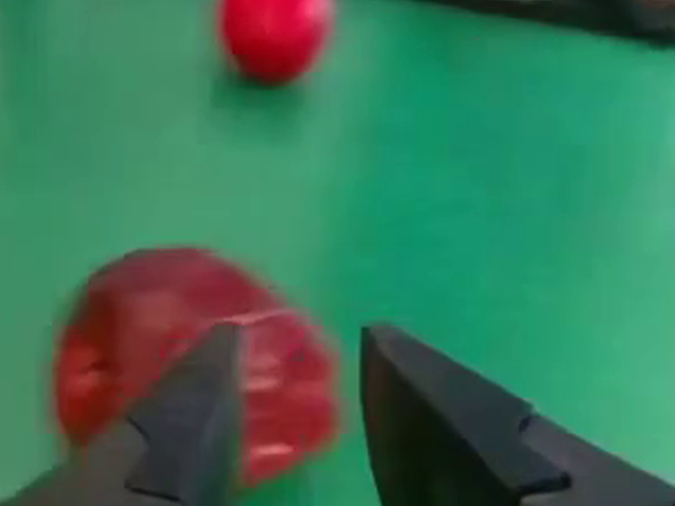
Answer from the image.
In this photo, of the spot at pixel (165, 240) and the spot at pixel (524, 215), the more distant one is the spot at pixel (524, 215).
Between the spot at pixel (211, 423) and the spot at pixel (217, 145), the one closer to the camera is the spot at pixel (211, 423).
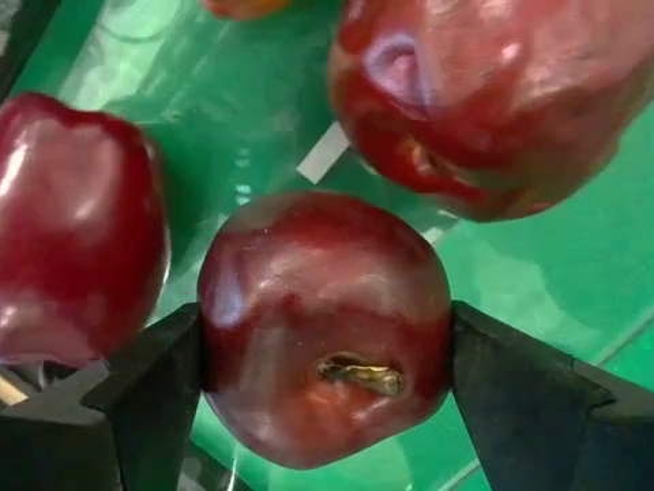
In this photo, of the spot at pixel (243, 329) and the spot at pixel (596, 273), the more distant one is the spot at pixel (596, 273).
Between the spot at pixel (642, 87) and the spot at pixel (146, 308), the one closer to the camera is the spot at pixel (642, 87).
